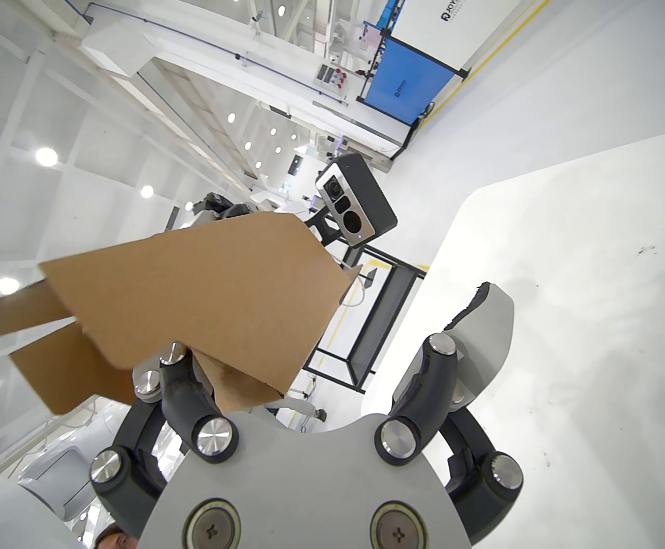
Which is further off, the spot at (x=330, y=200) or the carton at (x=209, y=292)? the spot at (x=330, y=200)
